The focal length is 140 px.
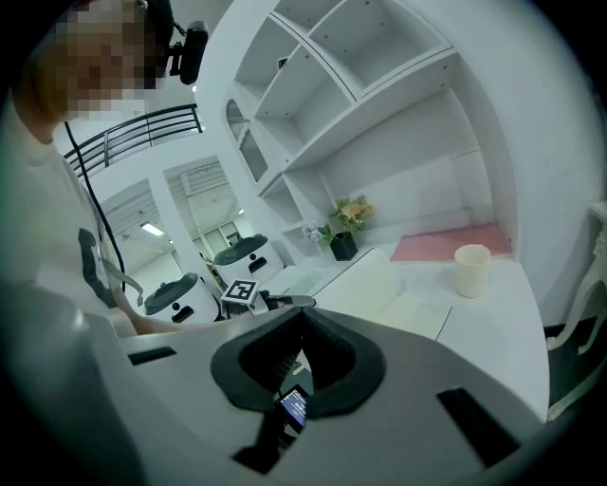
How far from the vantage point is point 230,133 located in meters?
0.71

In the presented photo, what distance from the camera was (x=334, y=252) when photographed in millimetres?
707

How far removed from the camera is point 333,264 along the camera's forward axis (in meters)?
0.71

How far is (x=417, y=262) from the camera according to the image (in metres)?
0.39

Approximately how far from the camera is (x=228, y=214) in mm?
4248

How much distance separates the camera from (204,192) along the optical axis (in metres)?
2.77

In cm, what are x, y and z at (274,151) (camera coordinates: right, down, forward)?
(-13.4, -40.1, 58.9)

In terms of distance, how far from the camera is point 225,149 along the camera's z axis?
1.38 m

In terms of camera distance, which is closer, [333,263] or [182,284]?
[333,263]

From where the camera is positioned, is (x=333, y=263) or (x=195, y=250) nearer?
(x=333, y=263)

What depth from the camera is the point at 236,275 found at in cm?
105.0

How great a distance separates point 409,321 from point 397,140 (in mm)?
598

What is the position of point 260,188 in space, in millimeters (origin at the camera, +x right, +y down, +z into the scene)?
(-243, -284, 757)

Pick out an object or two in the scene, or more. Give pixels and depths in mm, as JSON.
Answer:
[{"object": "notebook", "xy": [399, 294], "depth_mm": 328}]

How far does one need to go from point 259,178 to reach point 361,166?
0.53 meters

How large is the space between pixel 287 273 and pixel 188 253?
148.2 cm

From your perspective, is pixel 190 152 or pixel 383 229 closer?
pixel 383 229

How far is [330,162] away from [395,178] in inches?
13.01
